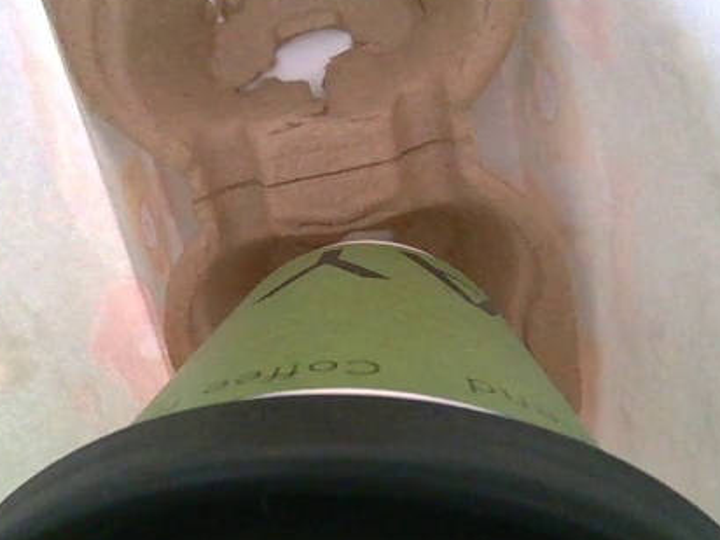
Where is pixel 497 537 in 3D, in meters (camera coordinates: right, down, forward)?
(0.012, 0.023, 0.057)

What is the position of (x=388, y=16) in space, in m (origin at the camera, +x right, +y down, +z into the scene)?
(0.008, -0.068, 0.191)

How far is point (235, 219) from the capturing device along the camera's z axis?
0.18 meters

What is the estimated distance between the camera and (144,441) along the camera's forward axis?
61 mm

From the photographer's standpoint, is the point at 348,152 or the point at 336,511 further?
the point at 348,152

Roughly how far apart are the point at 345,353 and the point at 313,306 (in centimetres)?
2.7

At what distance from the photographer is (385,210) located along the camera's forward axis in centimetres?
18.2

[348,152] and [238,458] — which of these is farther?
[348,152]

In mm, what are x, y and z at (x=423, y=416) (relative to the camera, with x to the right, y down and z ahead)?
(6, 14, 63)

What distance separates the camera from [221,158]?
178 mm

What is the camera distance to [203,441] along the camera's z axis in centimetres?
6.0

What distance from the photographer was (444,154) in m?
0.18

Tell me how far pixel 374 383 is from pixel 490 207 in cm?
12.4

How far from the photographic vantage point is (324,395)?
66 mm

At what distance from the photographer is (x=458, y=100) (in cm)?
18.3

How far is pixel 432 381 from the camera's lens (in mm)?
74

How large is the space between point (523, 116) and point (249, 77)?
7.7 centimetres

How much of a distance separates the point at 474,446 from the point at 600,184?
150 millimetres

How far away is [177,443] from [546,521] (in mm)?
33
